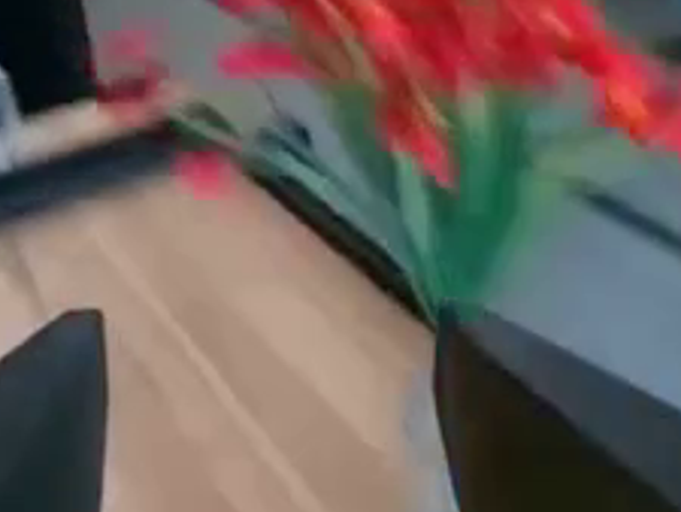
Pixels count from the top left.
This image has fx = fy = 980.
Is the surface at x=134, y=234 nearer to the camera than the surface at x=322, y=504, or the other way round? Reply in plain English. Should be the surface at x=322, y=504.
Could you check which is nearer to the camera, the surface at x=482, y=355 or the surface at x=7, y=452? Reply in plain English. The surface at x=7, y=452 is nearer the lens.
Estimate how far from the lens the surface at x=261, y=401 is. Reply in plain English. About 65.3 cm from the camera.
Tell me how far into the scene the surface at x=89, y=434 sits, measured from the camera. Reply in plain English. It's about 8.7 cm away.
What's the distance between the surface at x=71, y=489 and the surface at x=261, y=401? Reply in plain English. 57.8 cm or so.
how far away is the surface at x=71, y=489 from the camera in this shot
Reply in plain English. Estimated at 8.2 cm.
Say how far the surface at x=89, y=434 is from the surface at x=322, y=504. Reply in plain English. Around 50.8 cm.
